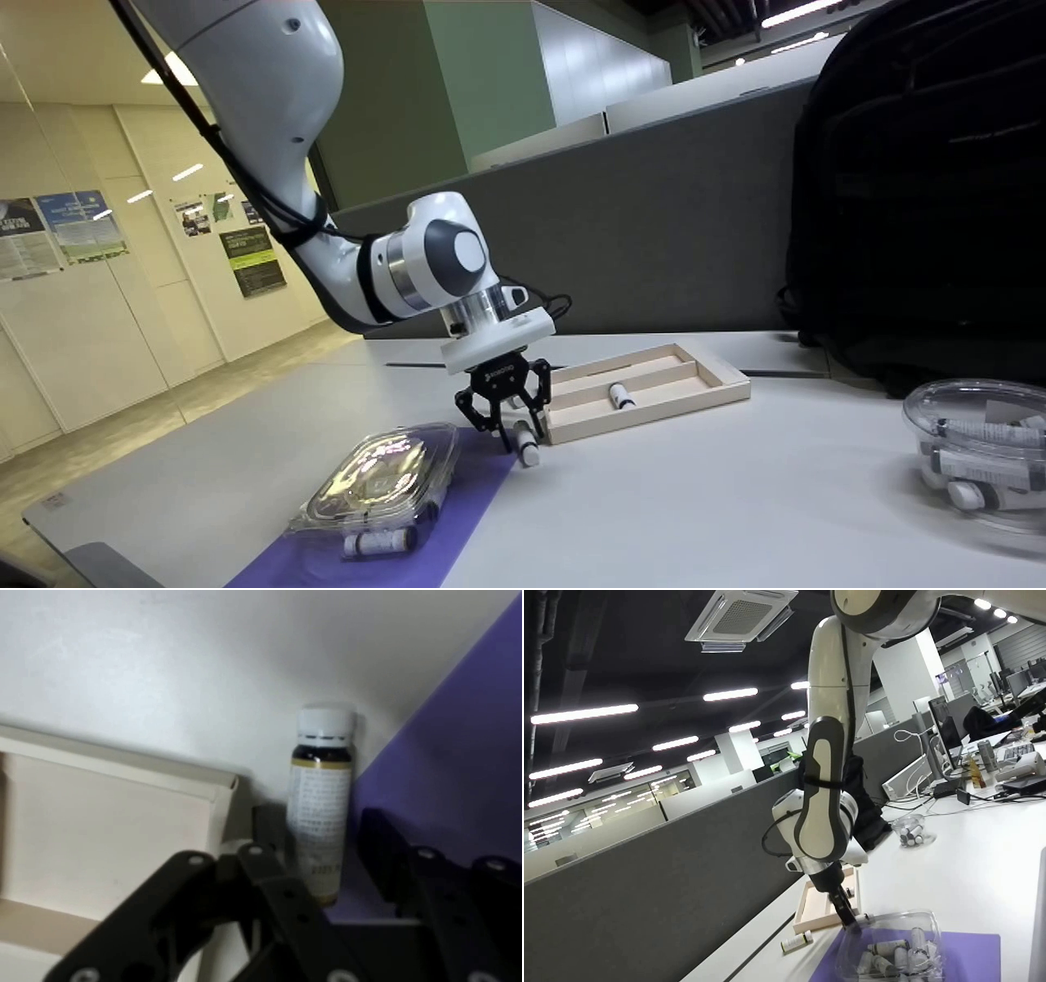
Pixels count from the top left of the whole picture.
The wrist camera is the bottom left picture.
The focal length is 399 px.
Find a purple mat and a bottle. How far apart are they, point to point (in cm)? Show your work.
Purple mat: pixel (493, 726), depth ≈ 16.1 cm
Bottle: pixel (319, 802), depth ≈ 14.9 cm
Difference in the image plane ≈ 7.8 cm
Depth difference = 16.1 − 14.9 = 1.2 cm
Distance = √(difference in the image plane² + depth difference²) = √(7.8² + 1.2²) = 7.9 cm
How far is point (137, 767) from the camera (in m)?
0.164
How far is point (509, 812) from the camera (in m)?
0.168
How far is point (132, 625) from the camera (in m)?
0.162
